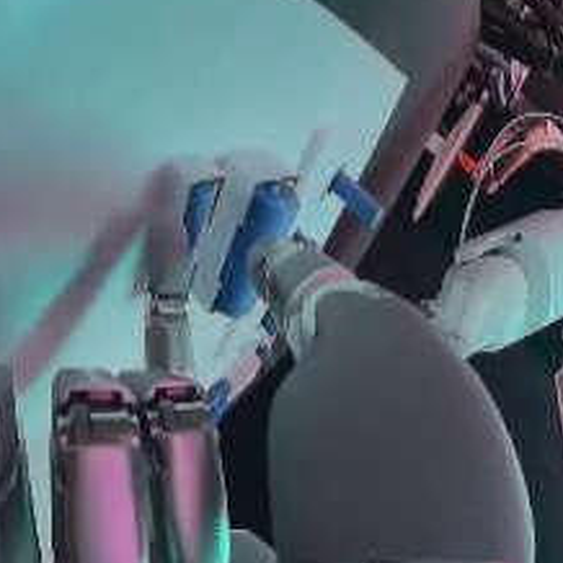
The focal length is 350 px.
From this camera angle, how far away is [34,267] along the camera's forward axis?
9.3cm

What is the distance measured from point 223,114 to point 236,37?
27mm

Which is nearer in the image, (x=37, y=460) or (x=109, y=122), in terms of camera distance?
(x=109, y=122)

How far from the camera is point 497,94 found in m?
1.21

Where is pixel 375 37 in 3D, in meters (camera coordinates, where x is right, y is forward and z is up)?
(0.066, 0.213, 0.131)

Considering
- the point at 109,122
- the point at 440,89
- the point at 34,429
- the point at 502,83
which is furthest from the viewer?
the point at 502,83

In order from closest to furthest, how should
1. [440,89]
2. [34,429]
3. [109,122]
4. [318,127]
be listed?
[109,122], [34,429], [318,127], [440,89]

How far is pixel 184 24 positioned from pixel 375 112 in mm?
230

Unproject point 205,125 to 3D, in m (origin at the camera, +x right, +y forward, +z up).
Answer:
(-0.029, 0.130, 0.050)

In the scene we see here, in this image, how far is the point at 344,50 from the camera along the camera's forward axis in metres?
0.19

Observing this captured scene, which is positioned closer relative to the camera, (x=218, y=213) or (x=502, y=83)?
(x=218, y=213)

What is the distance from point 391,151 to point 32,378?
43.1 cm

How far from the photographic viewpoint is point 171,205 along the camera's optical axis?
0.13 m

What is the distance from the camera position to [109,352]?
0.15 metres

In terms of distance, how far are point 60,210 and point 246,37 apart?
0.09 meters

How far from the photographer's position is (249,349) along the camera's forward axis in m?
0.37

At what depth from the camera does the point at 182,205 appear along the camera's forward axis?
0.13m

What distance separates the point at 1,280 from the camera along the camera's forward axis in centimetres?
8.3

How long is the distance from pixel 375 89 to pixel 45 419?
0.948 ft

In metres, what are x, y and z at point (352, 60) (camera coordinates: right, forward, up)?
(0.047, 0.204, 0.111)

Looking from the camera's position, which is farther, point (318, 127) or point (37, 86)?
point (318, 127)

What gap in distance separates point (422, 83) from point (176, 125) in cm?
36.4

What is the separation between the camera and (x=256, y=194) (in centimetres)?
15.3
